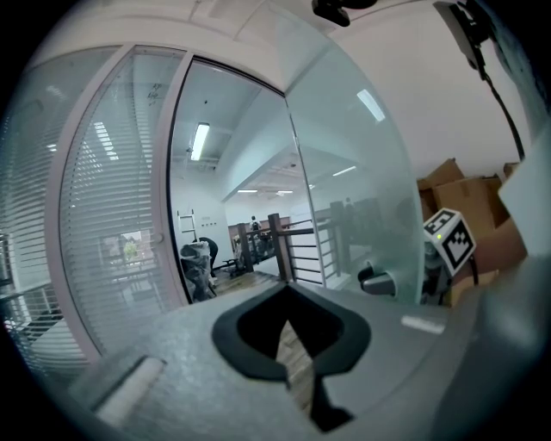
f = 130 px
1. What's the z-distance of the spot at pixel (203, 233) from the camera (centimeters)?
298 cm.
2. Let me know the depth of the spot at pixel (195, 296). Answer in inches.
43 in.
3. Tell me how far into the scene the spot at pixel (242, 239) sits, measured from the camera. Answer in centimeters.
270 cm.
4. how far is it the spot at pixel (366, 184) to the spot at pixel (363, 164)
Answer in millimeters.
146 mm.
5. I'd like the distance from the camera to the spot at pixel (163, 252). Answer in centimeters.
32 cm.
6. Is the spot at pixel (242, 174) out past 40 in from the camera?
Yes.
